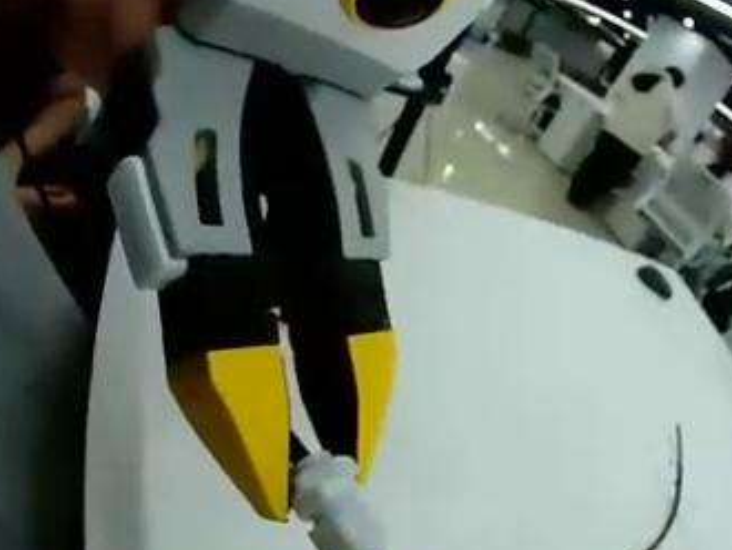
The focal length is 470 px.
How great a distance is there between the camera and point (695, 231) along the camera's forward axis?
2.341 m

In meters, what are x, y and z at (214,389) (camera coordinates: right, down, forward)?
(-0.034, 0.025, 0.100)

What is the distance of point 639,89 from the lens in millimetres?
2802

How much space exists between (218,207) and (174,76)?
36mm

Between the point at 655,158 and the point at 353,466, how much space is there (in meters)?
3.691

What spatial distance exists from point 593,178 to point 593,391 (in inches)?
129.77

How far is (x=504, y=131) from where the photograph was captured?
4.211 m

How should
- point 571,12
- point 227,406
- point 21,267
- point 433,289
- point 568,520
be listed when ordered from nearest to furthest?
point 227,406 < point 21,267 < point 568,520 < point 433,289 < point 571,12

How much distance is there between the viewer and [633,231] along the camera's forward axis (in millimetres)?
3119

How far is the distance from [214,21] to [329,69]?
0.132 ft

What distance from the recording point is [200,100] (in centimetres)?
10.6

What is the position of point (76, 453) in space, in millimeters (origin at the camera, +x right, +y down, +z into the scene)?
(-197, 113, 257)

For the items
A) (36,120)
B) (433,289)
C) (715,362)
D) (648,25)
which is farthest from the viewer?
(648,25)

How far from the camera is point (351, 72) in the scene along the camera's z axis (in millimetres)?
132

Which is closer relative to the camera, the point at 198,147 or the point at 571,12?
the point at 198,147

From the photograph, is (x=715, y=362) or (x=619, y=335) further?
(x=715, y=362)

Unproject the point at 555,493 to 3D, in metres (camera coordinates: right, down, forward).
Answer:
(0.175, 0.193, 0.368)

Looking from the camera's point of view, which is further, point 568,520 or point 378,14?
point 568,520

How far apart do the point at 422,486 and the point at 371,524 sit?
0.244 m

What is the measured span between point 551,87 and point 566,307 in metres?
4.081

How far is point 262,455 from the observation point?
10.5 cm

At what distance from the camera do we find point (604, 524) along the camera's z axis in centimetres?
36.0

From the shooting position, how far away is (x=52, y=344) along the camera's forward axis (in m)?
0.281
